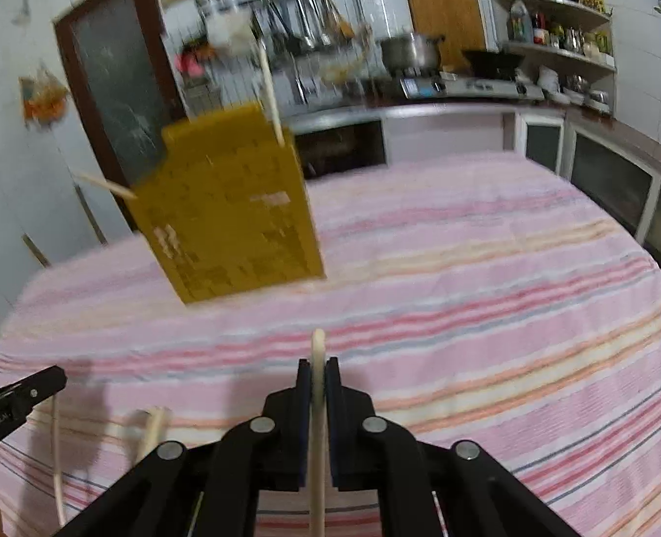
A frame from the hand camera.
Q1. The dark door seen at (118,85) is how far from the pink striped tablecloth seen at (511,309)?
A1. approximately 183.1 centimetres

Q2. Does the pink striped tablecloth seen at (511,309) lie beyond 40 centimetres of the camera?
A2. no

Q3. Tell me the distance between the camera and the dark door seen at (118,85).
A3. approximately 107.2 centimetres

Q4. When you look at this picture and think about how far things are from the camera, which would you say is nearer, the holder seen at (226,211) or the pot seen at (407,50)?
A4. the holder

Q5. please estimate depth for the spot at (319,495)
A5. approximately 9.1 centimetres

